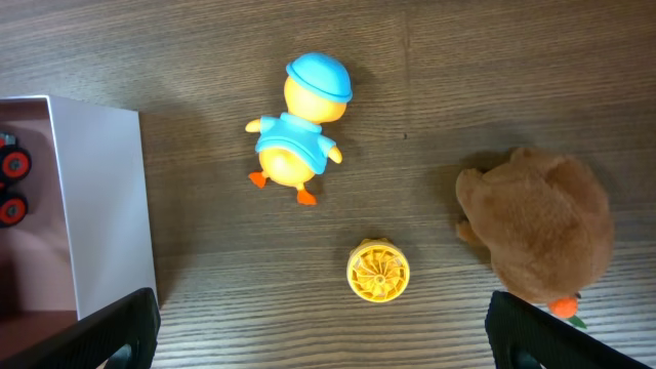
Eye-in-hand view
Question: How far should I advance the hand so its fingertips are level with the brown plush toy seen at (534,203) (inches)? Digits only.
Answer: 4.4

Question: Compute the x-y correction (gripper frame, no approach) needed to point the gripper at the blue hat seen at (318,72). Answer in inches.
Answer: 0.2 left; 1.8 up

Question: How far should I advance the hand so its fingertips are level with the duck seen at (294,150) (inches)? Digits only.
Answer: 6.3

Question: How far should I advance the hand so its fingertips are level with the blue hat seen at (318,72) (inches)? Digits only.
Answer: 7.1

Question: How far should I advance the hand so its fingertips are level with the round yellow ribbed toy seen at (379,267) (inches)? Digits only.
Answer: 5.7

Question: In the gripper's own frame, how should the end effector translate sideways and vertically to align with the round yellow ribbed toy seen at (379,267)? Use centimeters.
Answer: 4.3 right; 10.2 down

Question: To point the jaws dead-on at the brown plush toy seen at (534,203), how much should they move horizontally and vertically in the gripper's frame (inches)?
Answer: 5.1 right; 1.0 down

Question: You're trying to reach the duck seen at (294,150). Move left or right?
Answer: left

